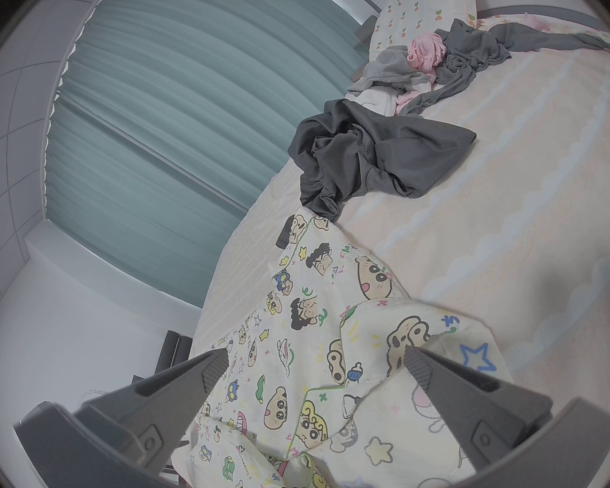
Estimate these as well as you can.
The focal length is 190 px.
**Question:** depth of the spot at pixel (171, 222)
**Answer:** 1.574 metres from the camera.

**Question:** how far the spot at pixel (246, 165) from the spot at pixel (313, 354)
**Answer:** About 1.461 metres.

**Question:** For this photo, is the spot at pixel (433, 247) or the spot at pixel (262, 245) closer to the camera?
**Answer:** the spot at pixel (433, 247)

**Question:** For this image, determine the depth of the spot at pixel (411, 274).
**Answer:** That's 0.156 metres.

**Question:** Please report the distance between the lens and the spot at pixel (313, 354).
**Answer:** Roughly 0.184 metres.

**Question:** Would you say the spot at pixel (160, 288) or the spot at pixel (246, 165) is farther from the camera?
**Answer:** I think the spot at pixel (160, 288).

